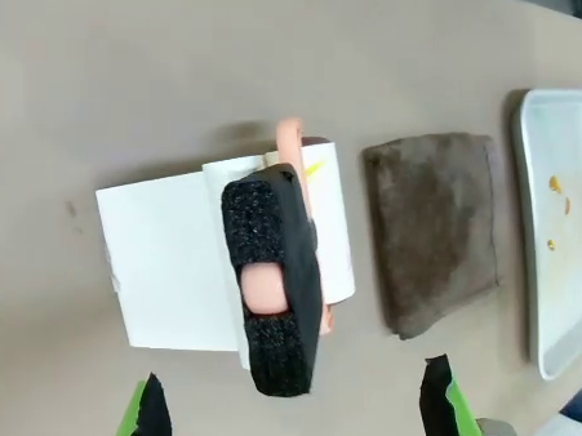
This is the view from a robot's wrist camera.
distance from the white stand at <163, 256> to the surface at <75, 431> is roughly 0.138 m
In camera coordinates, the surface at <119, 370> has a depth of 0.279 m.
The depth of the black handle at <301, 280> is 0.173 m.
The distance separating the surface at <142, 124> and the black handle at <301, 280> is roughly 0.171 m.
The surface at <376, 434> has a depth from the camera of 0.396 m.
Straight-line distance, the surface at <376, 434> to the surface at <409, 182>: 0.229 m.
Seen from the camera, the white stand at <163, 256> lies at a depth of 0.256 m.
